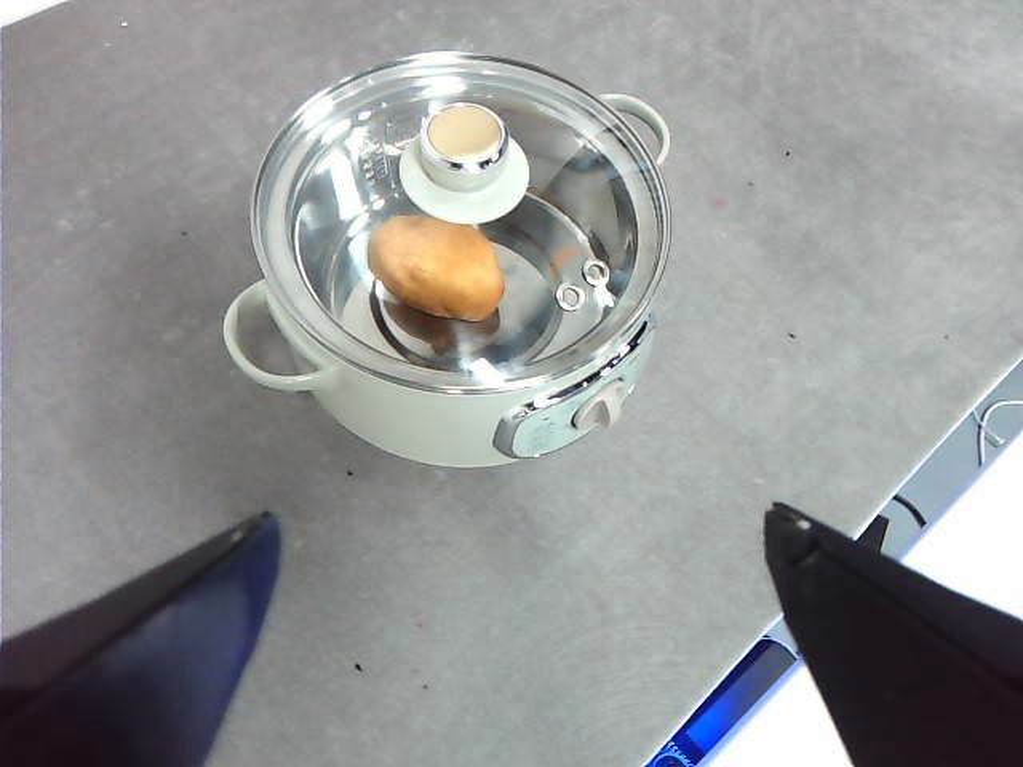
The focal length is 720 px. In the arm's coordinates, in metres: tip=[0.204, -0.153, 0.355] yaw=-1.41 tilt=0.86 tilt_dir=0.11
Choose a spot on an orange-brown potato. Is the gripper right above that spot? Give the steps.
Orange-brown potato: at (435, 266)
Spot straight below the gripper: (494, 706)
Gap right in the image ≈ -0.040 m
Gap up in the image ≈ 0.238 m
Image right, in the arm's axes = (cos(yaw), sin(yaw)) = (cos(-1.41), sin(-1.41)) = (0.160, -0.987)
Image up, in the arm's axes = (-sin(yaw), cos(yaw)) = (0.987, 0.160)
Move = gap right × image right + gap up × image up = -0.040 × (0.160, -0.987) + 0.238 × (0.987, 0.160) = (0.229, 0.078) m
New position = tip + move = (0.204, -0.153) + (0.229, 0.078) = (0.433, -0.075) m
Distance to move = √(0.229² + 0.078²) = 0.242 m
Lined up (within 0.02 m)? 0.242 ≥ 0.02, so no
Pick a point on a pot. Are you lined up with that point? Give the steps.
Pot: at (465, 385)
Spot straight below the gripper: (494, 706)
Gap right in the image ≈ -0.018 m
Gap up in the image ≈ 0.139 m
Image right, in the arm's axes = (cos(yaw), sin(yaw)) = (cos(-1.41), sin(-1.41)) = (0.160, -0.987)
Image up, in the arm's axes = (-sin(yaw), cos(yaw)) = (0.987, 0.160)
Move = gap right × image right + gap up × image up = -0.018 × (0.160, -0.987) + 0.139 × (0.987, 0.160) = (0.134, 0.040) m
New position = tip + move = (0.204, -0.153) + (0.134, 0.040) = (0.338, -0.113) m
Distance to move = √(0.134² + 0.040²) = 0.140 m
Lined up (within 0.02 m)? 0.140 ≥ 0.02, so no
